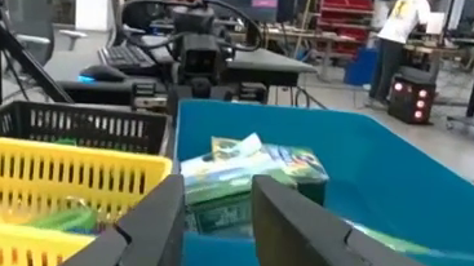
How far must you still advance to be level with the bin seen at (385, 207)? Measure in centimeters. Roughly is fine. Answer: 20cm
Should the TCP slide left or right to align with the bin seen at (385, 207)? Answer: Right
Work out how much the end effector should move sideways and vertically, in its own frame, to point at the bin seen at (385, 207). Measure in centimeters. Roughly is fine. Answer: 16cm right, then 13cm down
